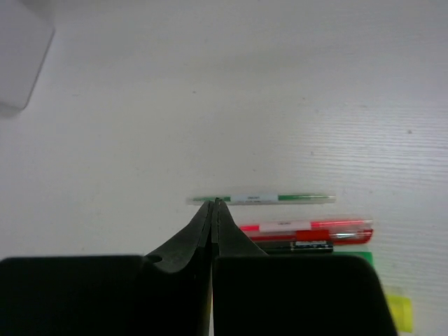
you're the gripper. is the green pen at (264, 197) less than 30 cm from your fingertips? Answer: yes
